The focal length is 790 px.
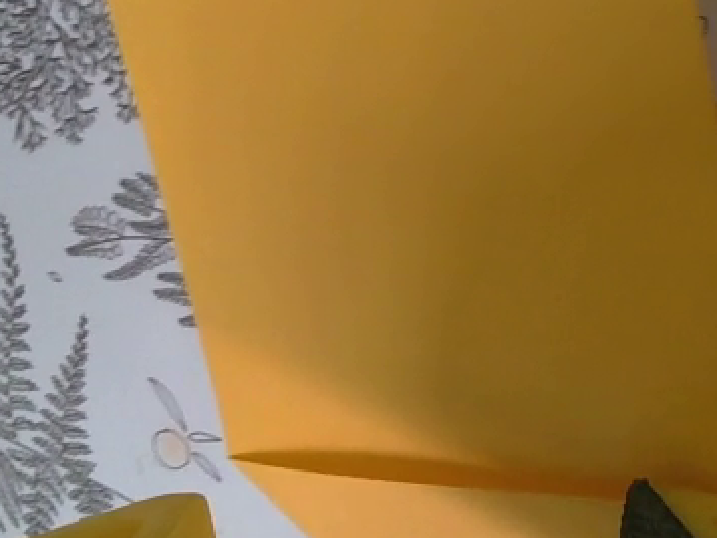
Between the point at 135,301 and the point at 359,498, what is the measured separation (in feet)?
0.182

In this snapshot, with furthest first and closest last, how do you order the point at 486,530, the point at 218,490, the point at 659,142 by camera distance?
the point at 218,490 > the point at 486,530 > the point at 659,142

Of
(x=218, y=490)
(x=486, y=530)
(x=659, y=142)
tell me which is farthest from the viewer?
(x=218, y=490)

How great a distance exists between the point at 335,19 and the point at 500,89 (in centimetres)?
2.6

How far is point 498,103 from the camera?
9.6cm

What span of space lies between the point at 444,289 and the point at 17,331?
10.1 centimetres

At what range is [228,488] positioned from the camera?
0.146 metres

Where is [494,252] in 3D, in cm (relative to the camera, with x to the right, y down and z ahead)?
(1.8, -0.2, 10.1)

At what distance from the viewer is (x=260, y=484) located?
0.142m

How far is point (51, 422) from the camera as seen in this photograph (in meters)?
0.166

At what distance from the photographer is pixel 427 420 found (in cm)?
11.5

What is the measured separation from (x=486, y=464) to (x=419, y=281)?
1.09 inches

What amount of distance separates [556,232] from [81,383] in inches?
4.14

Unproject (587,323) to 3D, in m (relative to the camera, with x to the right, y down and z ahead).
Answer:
(0.028, 0.007, 0.096)

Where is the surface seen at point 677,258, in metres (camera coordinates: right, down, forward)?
(0.037, -0.001, 0.088)

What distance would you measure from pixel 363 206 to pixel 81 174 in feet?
0.216

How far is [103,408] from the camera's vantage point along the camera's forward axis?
15.8cm

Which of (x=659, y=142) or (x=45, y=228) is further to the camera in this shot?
(x=45, y=228)

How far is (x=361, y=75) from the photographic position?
0.106 metres

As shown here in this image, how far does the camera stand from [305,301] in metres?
0.123

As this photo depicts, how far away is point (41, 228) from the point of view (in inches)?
6.21

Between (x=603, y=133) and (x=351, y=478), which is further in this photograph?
(x=351, y=478)

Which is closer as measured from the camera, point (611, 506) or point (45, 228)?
point (611, 506)
